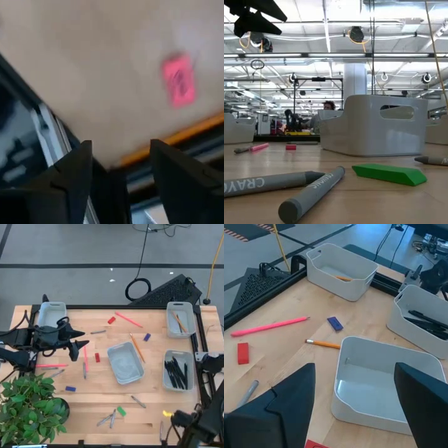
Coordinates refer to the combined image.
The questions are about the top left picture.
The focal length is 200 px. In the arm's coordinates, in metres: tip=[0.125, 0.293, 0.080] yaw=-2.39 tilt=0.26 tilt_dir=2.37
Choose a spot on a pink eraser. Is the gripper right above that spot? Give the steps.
Pink eraser: pixel (178, 79)
Spot straight below the gripper: (111, 76)
Gap right in the image ≈ 0.060 m
Gap up in the image ≈ -0.002 m
Image right, in the arm's axes = (cos(yaw), sin(yaw)) = (cos(-2.39), sin(-2.39)) = (-0.731, -0.683)
Image up, in the arm's axes = (-sin(yaw), cos(yaw)) = (0.683, -0.731)
Move = gap right * image right + gap up * image up = 0.060 * (-0.731, -0.683) + (-0.002) * (0.683, -0.731) = (-0.045, -0.040) m
New position = tip + move = (0.125, 0.293) + (-0.045, -0.040) = (0.080, 0.253) m
Distance to move = sqrt((-0.045)^2 + (-0.040)^2) = 0.060 m
Lined up (within 0.02 m)? 0.060 >= 0.02, so no
